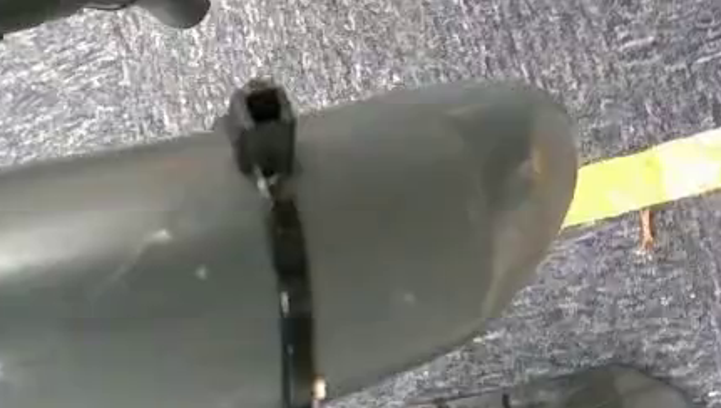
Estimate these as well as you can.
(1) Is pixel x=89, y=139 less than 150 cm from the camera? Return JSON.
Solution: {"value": true}
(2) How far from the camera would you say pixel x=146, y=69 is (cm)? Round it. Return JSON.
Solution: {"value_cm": 77}
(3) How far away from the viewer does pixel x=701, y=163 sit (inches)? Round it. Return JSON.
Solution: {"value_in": 23}
